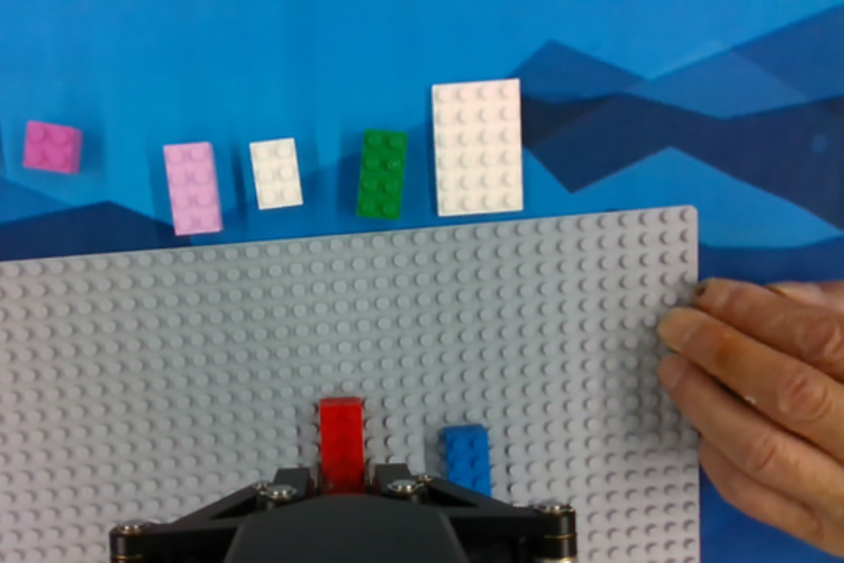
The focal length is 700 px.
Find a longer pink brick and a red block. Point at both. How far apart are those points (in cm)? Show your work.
Longer pink brick: at (189, 158), depth ≈ 25.6 cm
Red block: at (341, 432), depth ≈ 26.0 cm
Offset in the image plane ≈ 11.4 cm
Depth offset = 26.0 - 25.6 = 0.4 cm
Distance = √(offset in the image plane² + depth offset²) = √(11.4² + 0.4²) = 11.4 cm
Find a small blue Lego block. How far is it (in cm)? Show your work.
Position in the image: (466, 443)
Opposite edges: (446, 462), (488, 459)
Size in the image = √((488 - 446)² + (462 - 459)²) = 42 px
Physical size ≈ 1.6 cm
Distance = focal length × physical size / size in the image = 700 × 1.6 / 42 = 26.7 cm
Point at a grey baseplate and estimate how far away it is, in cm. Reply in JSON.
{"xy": [82, 390], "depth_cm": 27.2}
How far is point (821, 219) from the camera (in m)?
0.276
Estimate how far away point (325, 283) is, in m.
0.272
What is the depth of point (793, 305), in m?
0.235
